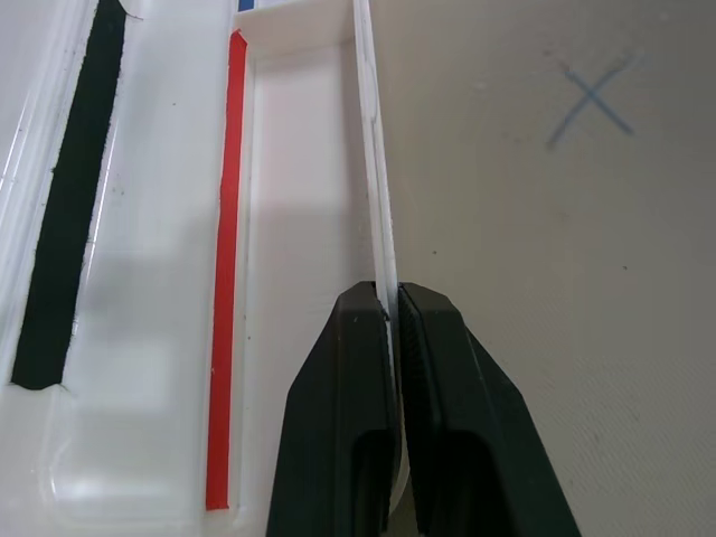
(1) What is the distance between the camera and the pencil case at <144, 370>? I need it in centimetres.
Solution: 10.7cm
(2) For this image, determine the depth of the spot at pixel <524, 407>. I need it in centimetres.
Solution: 6.4cm
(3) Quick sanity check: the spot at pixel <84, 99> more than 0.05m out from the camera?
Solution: Yep
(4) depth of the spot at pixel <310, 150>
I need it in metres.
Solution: 0.129m
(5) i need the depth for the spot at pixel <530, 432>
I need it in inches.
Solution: 2.4in
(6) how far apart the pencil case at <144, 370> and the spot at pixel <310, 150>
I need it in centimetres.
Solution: 7.4cm
